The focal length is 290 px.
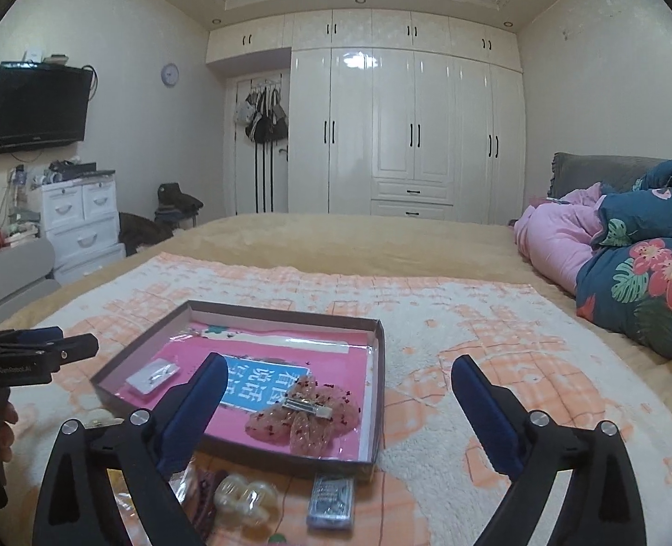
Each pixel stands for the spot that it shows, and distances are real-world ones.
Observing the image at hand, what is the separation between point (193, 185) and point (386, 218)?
2146 mm

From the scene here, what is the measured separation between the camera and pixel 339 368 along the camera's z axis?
1.094 ft

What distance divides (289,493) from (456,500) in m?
0.130

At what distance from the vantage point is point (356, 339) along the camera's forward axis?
15.00 inches

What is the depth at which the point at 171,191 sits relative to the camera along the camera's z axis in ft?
6.970

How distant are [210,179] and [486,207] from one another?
2968 mm

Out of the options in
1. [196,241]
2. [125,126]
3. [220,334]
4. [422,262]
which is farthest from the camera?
[125,126]

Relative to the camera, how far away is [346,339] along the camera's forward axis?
0.383 metres

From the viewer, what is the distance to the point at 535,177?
2.116 metres

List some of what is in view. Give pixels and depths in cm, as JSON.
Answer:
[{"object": "bow", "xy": [303, 416], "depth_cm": 22.3}]

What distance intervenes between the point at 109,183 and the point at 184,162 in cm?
132.6

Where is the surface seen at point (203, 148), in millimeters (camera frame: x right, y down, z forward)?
(-1450, -1368, 2679)

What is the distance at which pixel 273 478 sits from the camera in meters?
0.186

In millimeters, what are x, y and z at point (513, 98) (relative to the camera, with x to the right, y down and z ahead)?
(1775, -1765, 2063)

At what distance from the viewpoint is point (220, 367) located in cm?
10.0

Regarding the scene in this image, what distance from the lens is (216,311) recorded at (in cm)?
41.1

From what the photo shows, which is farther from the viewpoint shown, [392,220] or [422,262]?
[392,220]

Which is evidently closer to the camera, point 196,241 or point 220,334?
point 220,334
